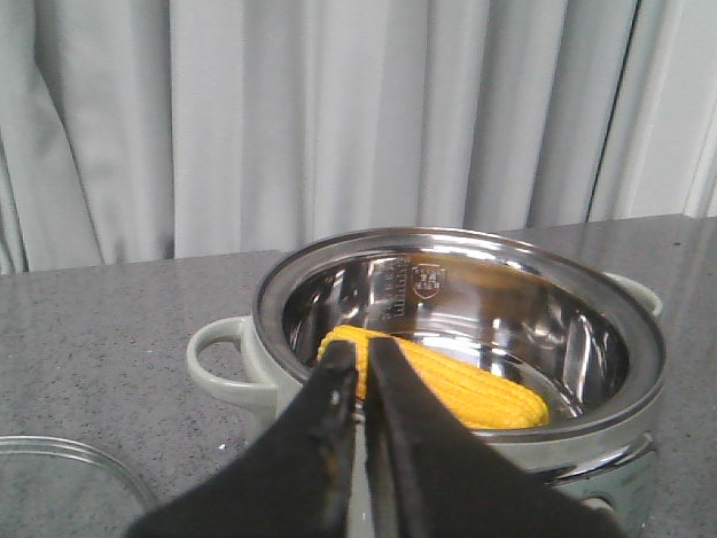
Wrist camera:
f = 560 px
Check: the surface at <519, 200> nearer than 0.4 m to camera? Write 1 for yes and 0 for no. 0
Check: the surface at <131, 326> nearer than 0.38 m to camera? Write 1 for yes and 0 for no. 0
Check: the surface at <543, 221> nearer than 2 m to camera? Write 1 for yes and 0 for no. 1
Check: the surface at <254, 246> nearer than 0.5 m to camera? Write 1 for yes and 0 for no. 0
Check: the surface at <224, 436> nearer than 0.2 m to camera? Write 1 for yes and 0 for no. 0
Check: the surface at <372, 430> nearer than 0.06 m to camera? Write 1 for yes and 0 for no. 0
